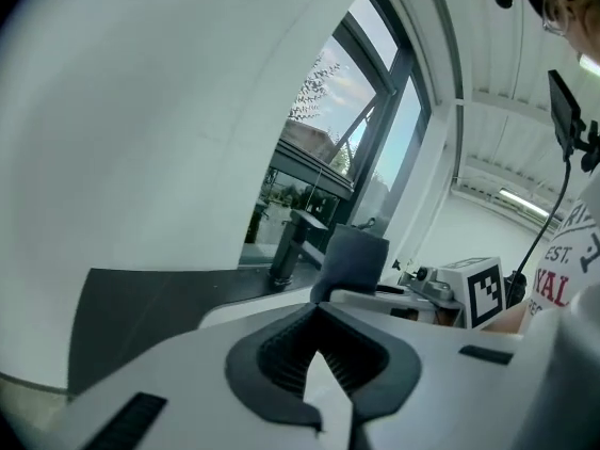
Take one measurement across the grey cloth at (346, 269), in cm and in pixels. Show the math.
True size ≈ 5.8 cm
Endpoints: (324, 261), (377, 281)
Size in the image = √((377 − 324)² + (281 − 261)²) = 57 px
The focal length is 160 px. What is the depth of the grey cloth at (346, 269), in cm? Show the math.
Distance from the camera = focal length × true size ÷ size in the image = 160 × 5.8 ÷ 57 = 16.3 cm
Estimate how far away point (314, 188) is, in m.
0.964
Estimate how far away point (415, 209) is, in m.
1.545
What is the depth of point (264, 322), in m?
0.077
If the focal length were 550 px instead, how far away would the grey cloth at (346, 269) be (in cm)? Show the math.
Distance from the camera = focal length × true size ÷ size in the image = 550 × 5.8 ÷ 57 = 56.0 cm
